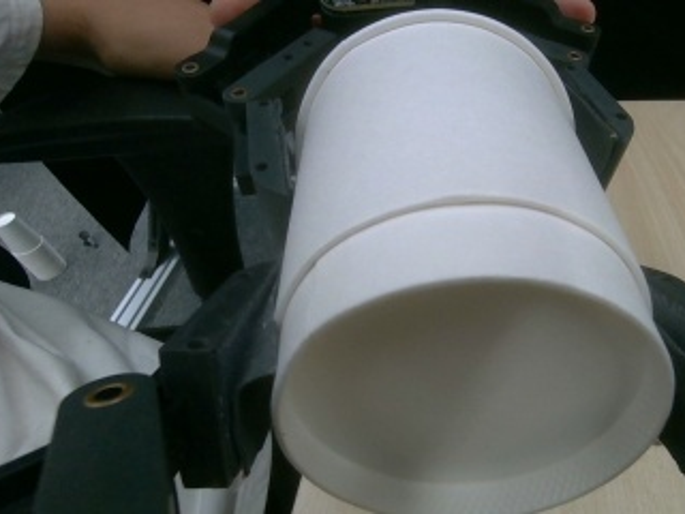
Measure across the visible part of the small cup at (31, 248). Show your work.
Real size ≈ 16.3 cm
Opposite edges: (1, 216), (54, 274)
Apparent size = sqrt((54 - 1)^2 + (274 - 216)^2) = 79 px
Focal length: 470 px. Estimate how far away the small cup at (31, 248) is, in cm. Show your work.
Distance from the camera = focal length * real size / apparent size = 470 * 16.3 / 79 = 97.0 cm
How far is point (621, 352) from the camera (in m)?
0.07
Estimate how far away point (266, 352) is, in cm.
7.3
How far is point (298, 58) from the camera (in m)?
0.14
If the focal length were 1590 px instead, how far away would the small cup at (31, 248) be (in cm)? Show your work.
Distance from the camera = focal length * real size / apparent size = 1590 * 16.3 / 79 = 328.1 cm
